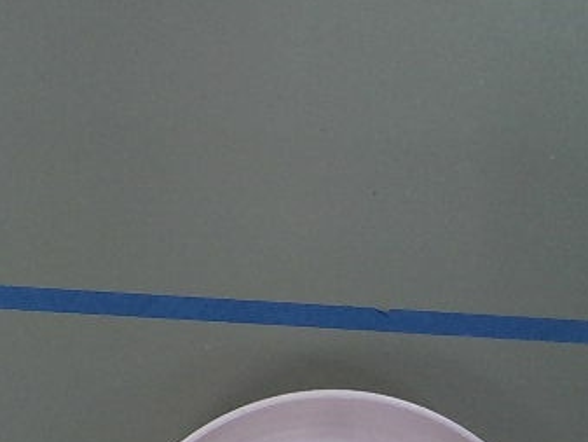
Report the depth value at the point at (550, 69). About 382 millimetres
What's the depth to the point at (449, 79)? About 375 millimetres
Can you tell how far the point at (170, 254) is from the camera? About 348 millimetres
